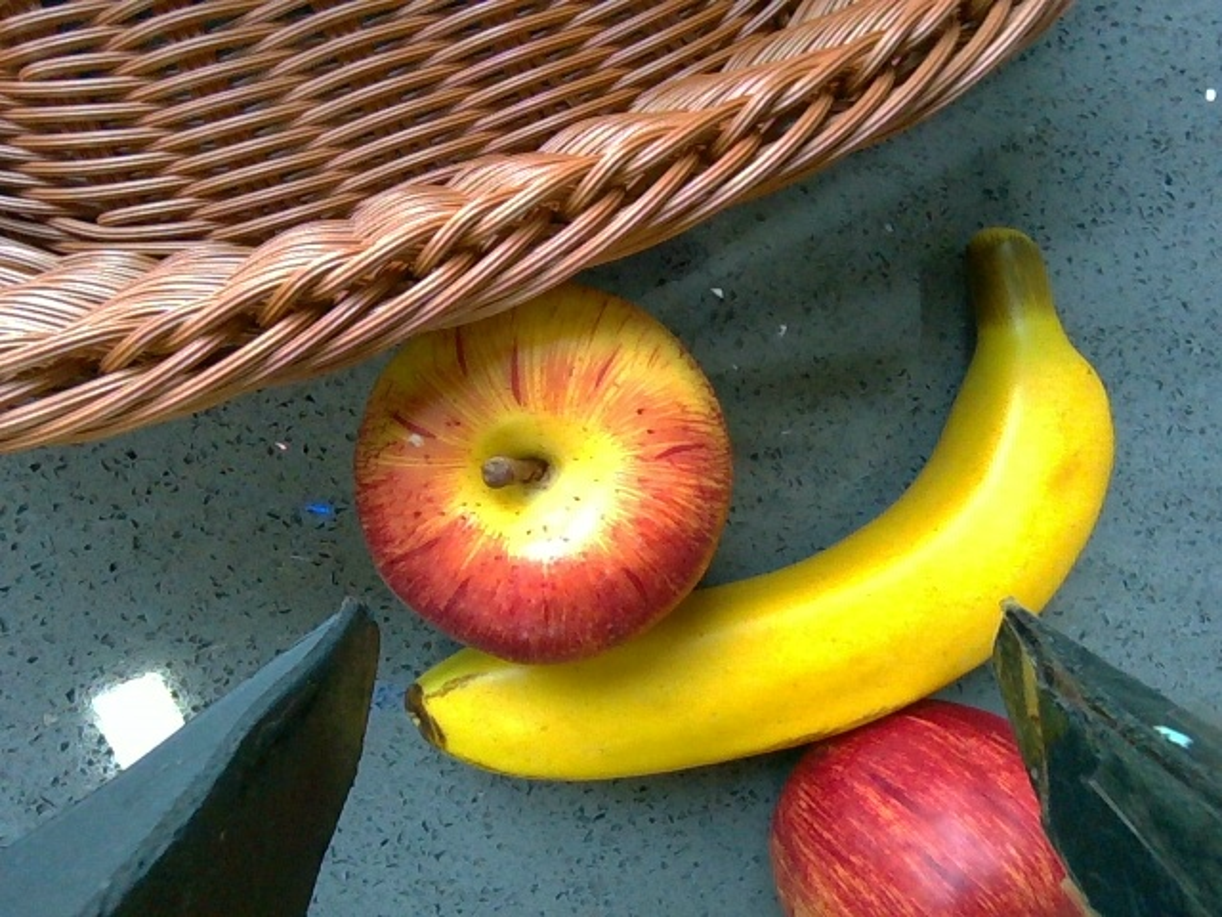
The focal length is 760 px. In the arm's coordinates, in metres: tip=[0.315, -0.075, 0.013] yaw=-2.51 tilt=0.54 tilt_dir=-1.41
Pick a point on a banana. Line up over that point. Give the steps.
Banana: at (787, 658)
Going straight down, the gripper lands at: (609, 582)
Error right in the picture ≈ 0.049 m
Error up in the picture ≈ -0.023 m
Picture right, in the arm's axes = (cos(yaw), sin(yaw)) = (cos(-2.51), sin(-2.51)) = (-0.807, -0.590)
Picture up, in the arm's axes = (-sin(yaw), cos(yaw)) = (0.590, -0.807)
Move = error right × picture right + error up × picture up = 0.049 × (-0.807, -0.590) + (-0.023) × (0.590, -0.807) = (-0.053, -0.010) m
New position = tip + move = (0.315, -0.075) + (-0.053, -0.010) = (0.262, -0.085) m
Distance to move = √((-0.053)² + (-0.010)²) = 0.054 m
Lined up before moving (within 0.02 m)? 0.054 ≥ 0.02, so no
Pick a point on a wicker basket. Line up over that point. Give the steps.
Wicker basket: at (256, 191)
Going straight down, the gripper lands at: (609, 582)
Error right in the picture ≈ -0.067 m
Error up in the picture ≈ 0.078 m
Picture right, in the arm's axes = (cos(yaw), sin(yaw)) = (cos(-2.51), sin(-2.51)) = (-0.807, -0.590)
Picture up, in the arm's axes = (-sin(yaw), cos(yaw)) = (0.590, -0.807)
Move = error right × picture right + error up × picture up = -0.067 × (-0.807, -0.590) + 0.078 × (0.590, -0.807) = (0.100, -0.023) m
New position = tip + move = (0.315, -0.075) + (0.100, -0.023) = (0.415, -0.098) m
Distance to move = √(0.100² + (-0.023)²) = 0.103 m
Lined up before moving (within 0.02 m)? 0.103 ≥ 0.02, so no
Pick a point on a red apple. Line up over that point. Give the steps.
Red apple: at (905, 816)
Going straight down, the gripper lands at: (609, 582)
Error right in the picture ≈ 0.067 m
Error up in the picture ≈ -0.053 m
Picture right, in the arm's axes = (cos(yaw), sin(yaw)) = (cos(-2.51), sin(-2.51)) = (-0.807, -0.590)
Picture up, in the arm's axes = (-sin(yaw), cos(yaw)) = (0.590, -0.807)
Move = error right × picture right + error up × picture up = 0.067 × (-0.807, -0.590) + (-0.053) × (0.590, -0.807) = (-0.085, 0.003) m
New position = tip + move = (0.315, -0.075) + (-0.085, 0.003) = (0.230, -0.072) m
Distance to move = √((-0.085)² + 0.003²) = 0.085 m
Lined up before moving (within 0.02 m)? 0.085 ≥ 0.02, so no
